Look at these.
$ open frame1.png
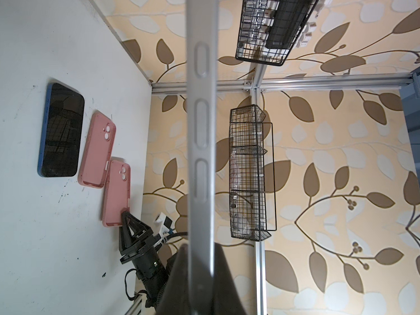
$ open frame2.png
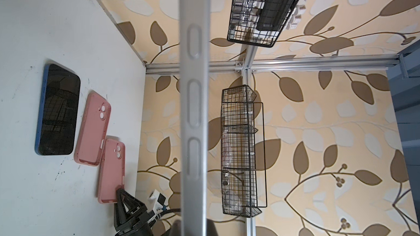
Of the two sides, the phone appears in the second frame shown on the left.
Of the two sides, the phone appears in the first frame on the left.
